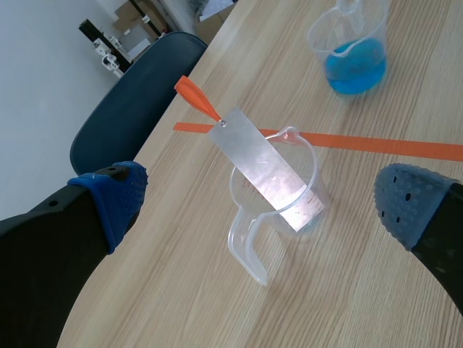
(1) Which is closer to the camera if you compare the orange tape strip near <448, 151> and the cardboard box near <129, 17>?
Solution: the orange tape strip
